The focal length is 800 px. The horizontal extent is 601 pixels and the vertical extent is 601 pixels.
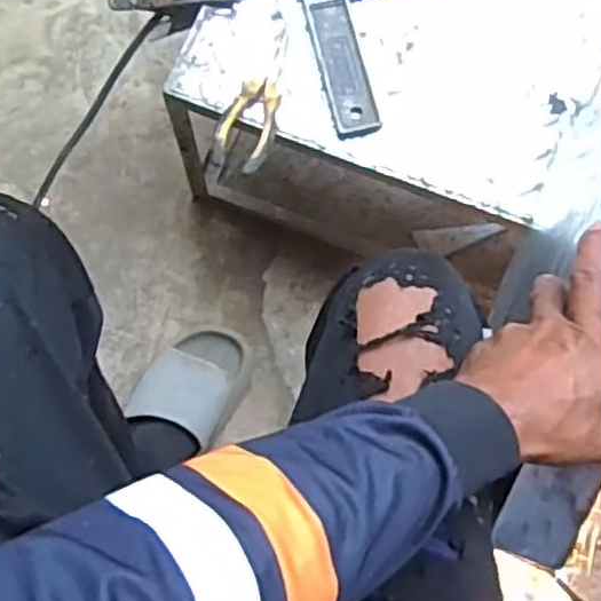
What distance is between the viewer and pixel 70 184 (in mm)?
1050

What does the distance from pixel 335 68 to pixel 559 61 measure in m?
0.22

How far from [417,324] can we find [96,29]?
31.69 inches

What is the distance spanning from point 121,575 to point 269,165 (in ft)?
2.61

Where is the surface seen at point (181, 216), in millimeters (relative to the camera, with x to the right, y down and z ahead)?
(-160, -114, 1057)

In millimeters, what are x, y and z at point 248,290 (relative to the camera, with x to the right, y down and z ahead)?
(-69, -16, 1043)

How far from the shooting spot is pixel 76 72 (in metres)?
1.10

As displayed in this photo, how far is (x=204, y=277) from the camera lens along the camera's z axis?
1051 mm

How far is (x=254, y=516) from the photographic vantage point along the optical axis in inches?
14.16

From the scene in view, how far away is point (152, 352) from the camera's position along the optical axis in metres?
1.02

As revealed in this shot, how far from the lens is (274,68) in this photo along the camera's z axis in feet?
2.52

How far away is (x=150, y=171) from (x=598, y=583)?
74.4 centimetres

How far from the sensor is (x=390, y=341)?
1.668 feet

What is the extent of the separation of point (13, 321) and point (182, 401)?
45.2cm

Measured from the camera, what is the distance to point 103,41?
3.625 ft

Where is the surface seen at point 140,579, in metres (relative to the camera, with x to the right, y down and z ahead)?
(-0.062, 0.107, 0.315)

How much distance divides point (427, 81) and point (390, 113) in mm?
52

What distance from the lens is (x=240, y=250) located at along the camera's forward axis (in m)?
1.08
